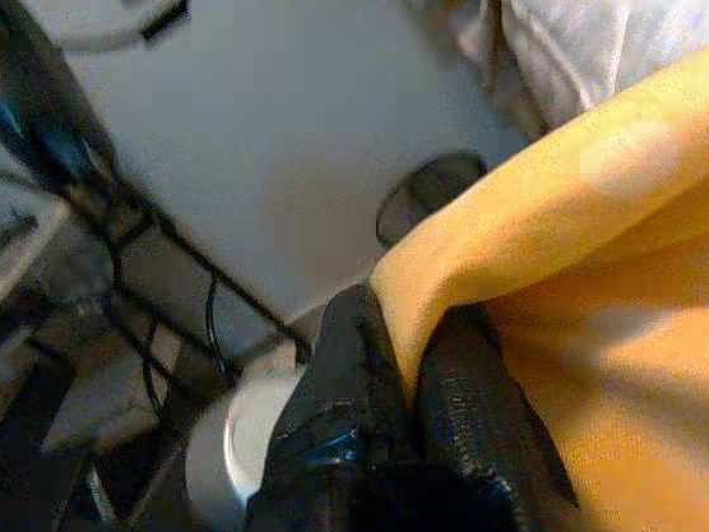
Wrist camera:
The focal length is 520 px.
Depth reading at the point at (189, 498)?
29.6 cm
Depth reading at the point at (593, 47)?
40.7 cm
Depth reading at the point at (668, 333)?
7.8 cm
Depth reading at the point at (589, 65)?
41.3 cm
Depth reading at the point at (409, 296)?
7.2 cm
